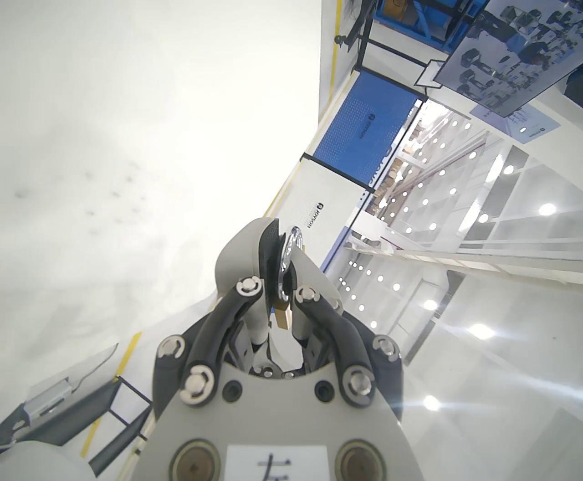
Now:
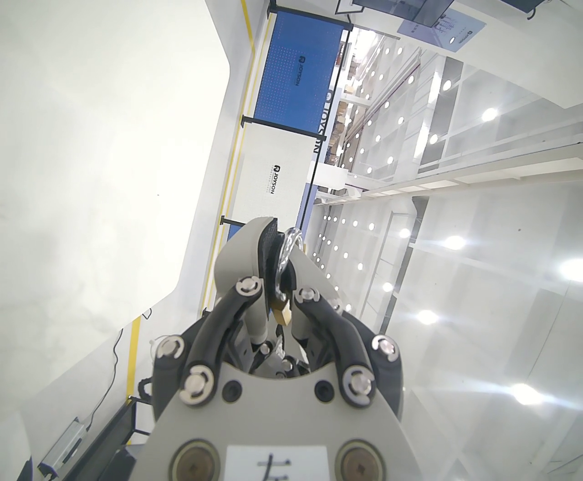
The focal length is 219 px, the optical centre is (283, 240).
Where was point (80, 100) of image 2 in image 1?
[221, 150]
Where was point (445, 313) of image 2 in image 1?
[453, 402]
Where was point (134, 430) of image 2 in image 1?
[108, 409]
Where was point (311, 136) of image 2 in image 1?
[361, 186]
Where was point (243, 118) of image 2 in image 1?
[303, 154]
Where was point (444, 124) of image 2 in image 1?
[498, 206]
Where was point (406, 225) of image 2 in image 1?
[434, 297]
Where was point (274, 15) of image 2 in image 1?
[357, 73]
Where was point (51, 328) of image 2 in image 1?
[128, 305]
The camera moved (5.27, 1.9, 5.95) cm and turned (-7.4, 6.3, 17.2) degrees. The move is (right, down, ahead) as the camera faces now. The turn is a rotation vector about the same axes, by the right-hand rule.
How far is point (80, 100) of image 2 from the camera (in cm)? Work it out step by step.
Same point in image 1: (221, 150)
Lens distortion: too large to triangulate
Depth by eye: about 19.9 cm
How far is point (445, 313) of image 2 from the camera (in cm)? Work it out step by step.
Same point in image 1: (453, 402)
Lens distortion: too large to triangulate
Depth by eye: about 650.8 cm
